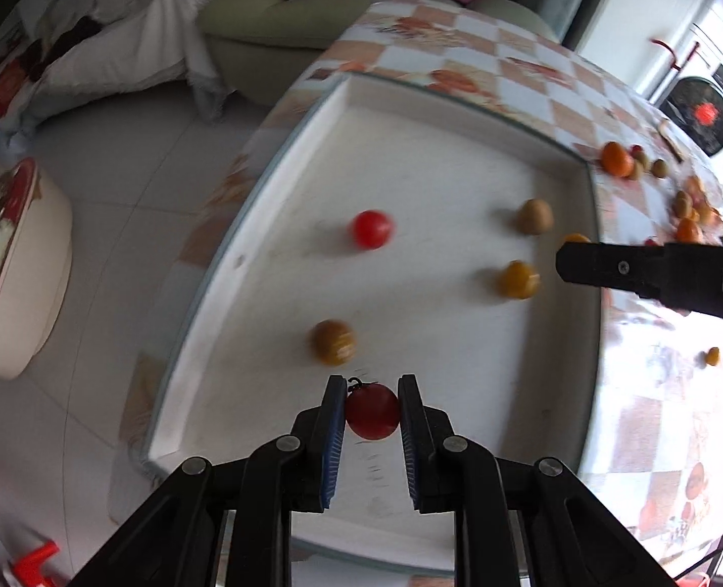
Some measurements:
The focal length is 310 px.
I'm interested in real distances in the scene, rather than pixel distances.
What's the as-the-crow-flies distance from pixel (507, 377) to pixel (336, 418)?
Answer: distance from pixel (507, 377) to pixel (336, 418) is roughly 0.111 metres
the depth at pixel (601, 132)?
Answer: The range from the camera to pixel (601, 132) is 0.255 metres.
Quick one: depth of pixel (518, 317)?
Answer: The distance from the camera to pixel (518, 317) comes out to 0.169 metres.
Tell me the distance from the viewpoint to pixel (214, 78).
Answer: In this image, the depth of pixel (214, 78) is roughly 0.786 metres.
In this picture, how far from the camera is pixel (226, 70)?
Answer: Measured from the camera, pixel (226, 70) is 0.731 metres away.
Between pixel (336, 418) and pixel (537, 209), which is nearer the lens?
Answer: Out of pixel (537, 209) and pixel (336, 418), closest to the camera is pixel (336, 418).
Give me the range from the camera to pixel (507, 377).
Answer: In camera coordinates, pixel (507, 377) has a depth of 0.156 metres.
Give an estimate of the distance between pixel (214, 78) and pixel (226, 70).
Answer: The segment joining pixel (214, 78) and pixel (226, 70) has a length of 0.093 metres.
